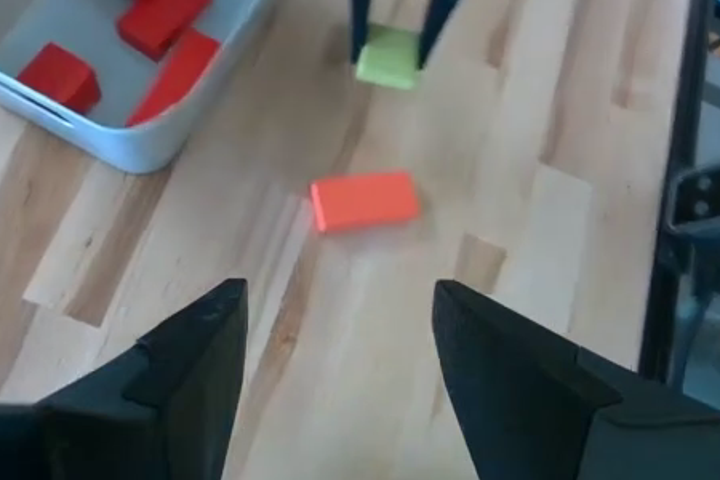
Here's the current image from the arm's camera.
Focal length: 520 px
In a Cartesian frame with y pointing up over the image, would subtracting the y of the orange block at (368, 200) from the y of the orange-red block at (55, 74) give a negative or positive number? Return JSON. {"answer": "positive"}
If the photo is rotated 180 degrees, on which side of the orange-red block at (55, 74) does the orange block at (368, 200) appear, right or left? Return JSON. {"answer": "left"}
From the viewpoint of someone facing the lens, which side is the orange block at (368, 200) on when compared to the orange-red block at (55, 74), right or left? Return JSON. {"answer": "left"}
